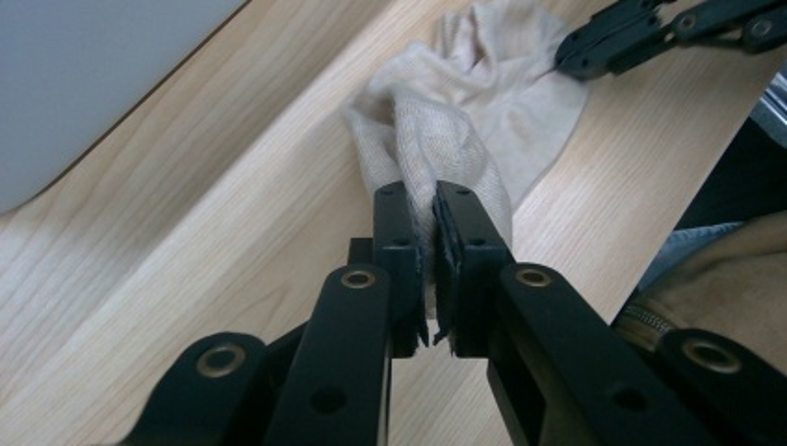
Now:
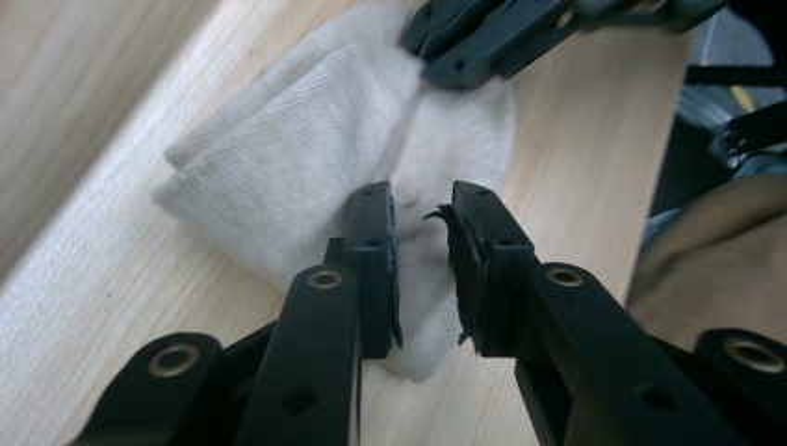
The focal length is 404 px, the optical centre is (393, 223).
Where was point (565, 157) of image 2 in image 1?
[623, 137]
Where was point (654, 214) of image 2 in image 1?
[715, 224]
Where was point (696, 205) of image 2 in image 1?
[759, 221]
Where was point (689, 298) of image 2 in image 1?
[722, 291]
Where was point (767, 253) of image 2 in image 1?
out of view
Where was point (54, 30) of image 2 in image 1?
out of view
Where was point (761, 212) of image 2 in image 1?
out of view
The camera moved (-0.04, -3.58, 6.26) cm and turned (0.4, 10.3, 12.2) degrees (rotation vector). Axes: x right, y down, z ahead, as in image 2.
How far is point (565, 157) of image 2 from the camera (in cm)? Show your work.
In image 1: (623, 137)
Lens distortion: small
Corrected for the turn = (623, 137) rotated by (-0.4, -10.3, -12.2) degrees = (515, 111)
Shift in x = 515 - 565 = -50 px
Pixels from centre = 515 - 393 = 122 px
Depth = (focal length * move right - pixels from centre * move ahead) / shift = (404 * (-0.04) - 122 * 6.26) / (-50) = (-16.16 - 763.72) / (-50) = -779.88 / (-50) = 15.6 cm
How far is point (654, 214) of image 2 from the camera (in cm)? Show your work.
In image 1: (715, 224)
Lens distortion: small
Corrected for the turn = (715, 224) rotated by (-0.4, -10.3, -12.2) degrees = (605, 173)
Shift in x = 605 - 654 = -49 px
Pixels from centre = 605 - 393 = 212 px
Depth = (focal length * move right - pixels from centre * move ahead) / shift = (404 * (-0.04) - 212 * 6.26) / (-49) = (-16.16 - 1327.12) / (-49) = -1343.28 / (-49) = 27.4 cm
